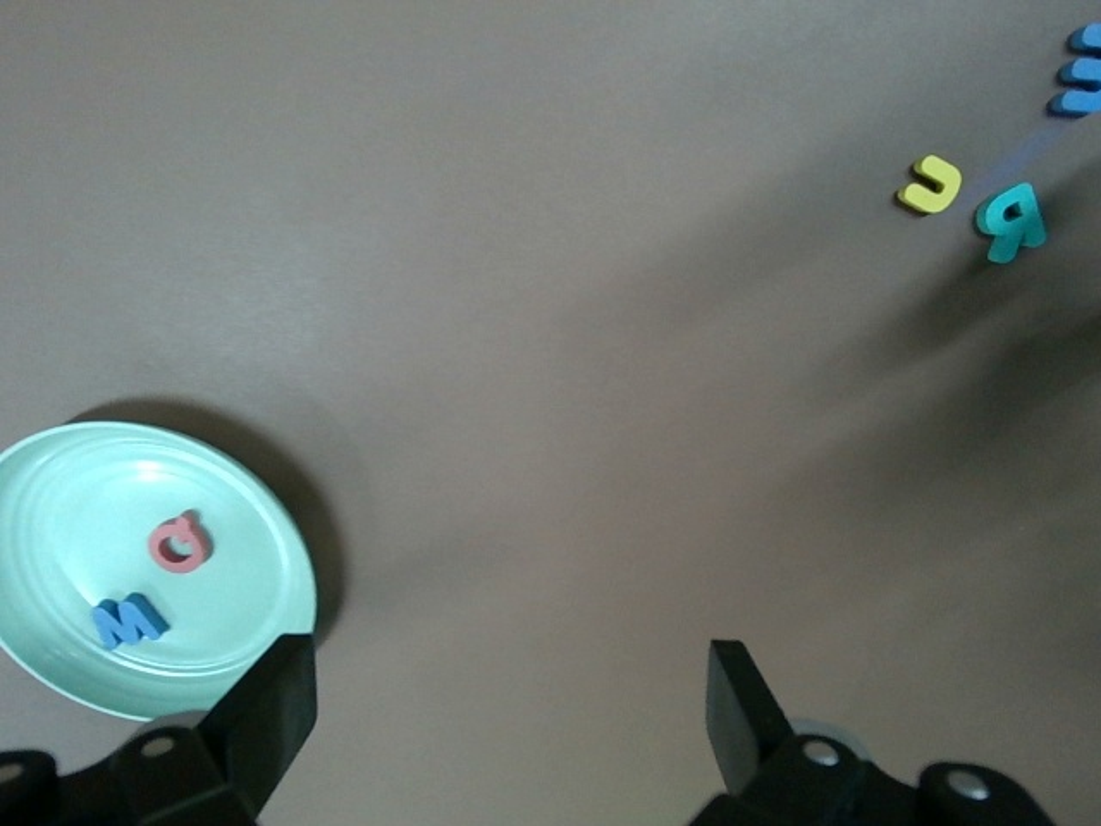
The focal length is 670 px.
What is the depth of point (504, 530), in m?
0.396
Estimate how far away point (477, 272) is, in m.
0.348
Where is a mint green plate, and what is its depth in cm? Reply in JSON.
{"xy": [86, 489], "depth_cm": 37.8}
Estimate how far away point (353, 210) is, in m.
0.337
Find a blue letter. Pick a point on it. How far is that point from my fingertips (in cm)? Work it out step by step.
Where the fingertips would meet: pixel (514, 672), depth: about 16.4 cm
Blue letter: pixel (1010, 215), depth: about 34.0 cm
Forward = object depth - fingertip depth = 34.0 - 16.4 = 17.6 cm
Right of the fingertips: about 24.4 cm
Down from the fingertips: about -16.7 cm
Distance = sqrt(forward^2 + right^2 + down^2) = sqrt(17.6^2 + 24.4^2 + (-16.7)^2) = 34.4 cm
